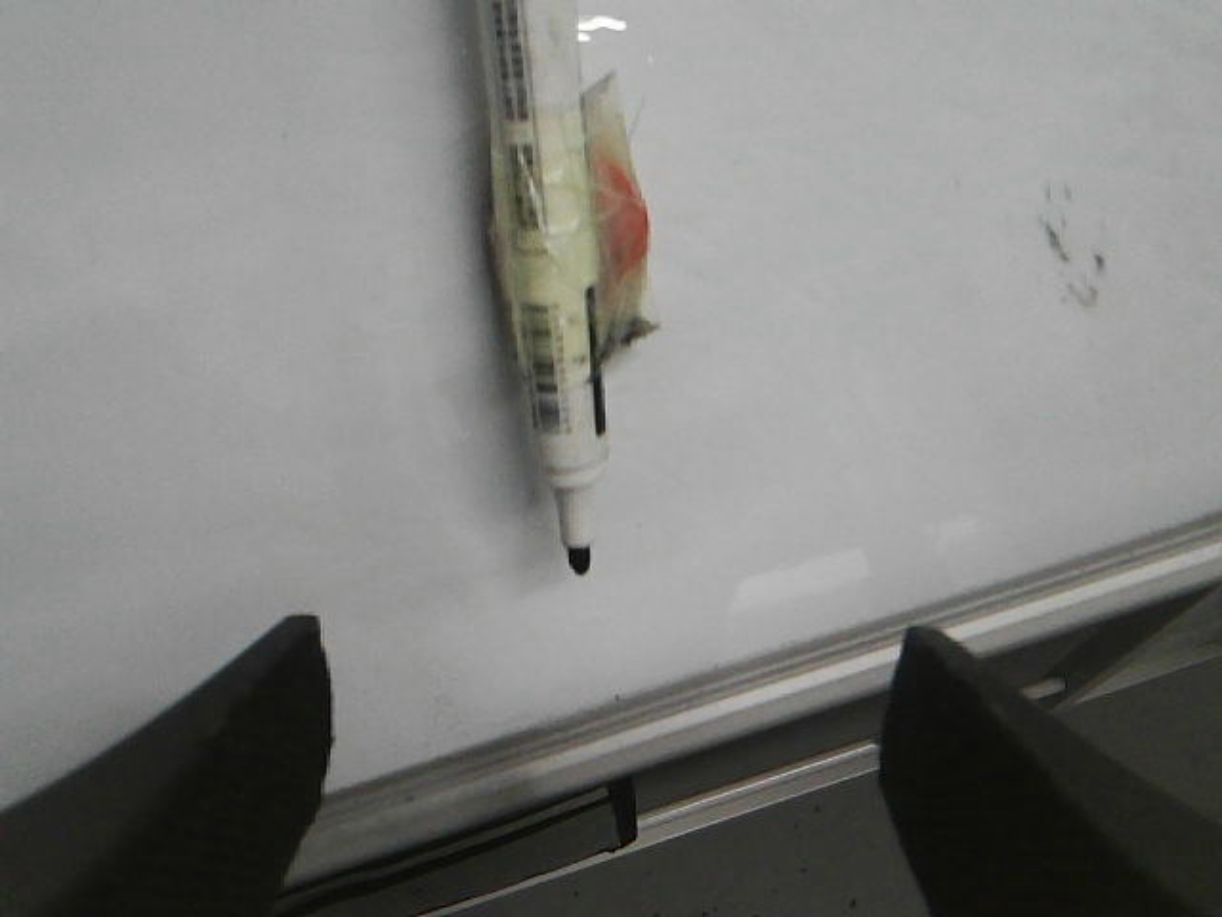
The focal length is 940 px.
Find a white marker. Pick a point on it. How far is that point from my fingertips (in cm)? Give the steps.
Where the fingertips would meet: pixel (608, 688), depth ≈ 11.6 cm
White marker: pixel (545, 237), depth ≈ 16.1 cm
Ahead = object depth - fingertip depth = 16.1 - 11.6 = 4.5 cm
Right of the fingertips ≈ -1.1 cm
Down from the fingertips ≈ -6.4 cm
Total distance = √(ahead² + right² + down²) = √(4.5² + (-1.1)² + (-6.4)²) = 7.9 cm
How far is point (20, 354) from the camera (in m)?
0.168
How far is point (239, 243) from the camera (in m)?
0.169
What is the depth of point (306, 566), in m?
0.199
